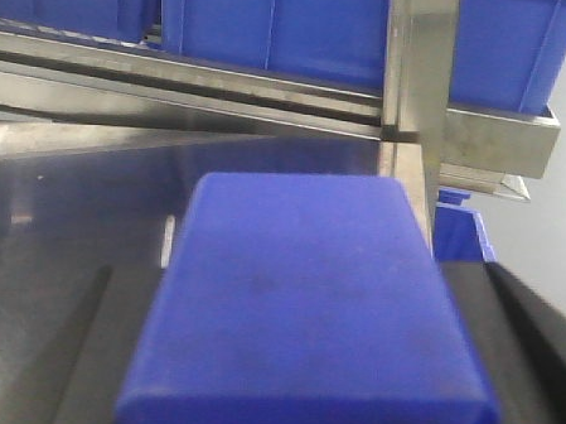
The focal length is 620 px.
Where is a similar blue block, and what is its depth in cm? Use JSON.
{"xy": [303, 337], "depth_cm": 7.8}
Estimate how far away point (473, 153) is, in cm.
66.5
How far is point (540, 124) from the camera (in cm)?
64.4
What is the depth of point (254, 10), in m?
0.659
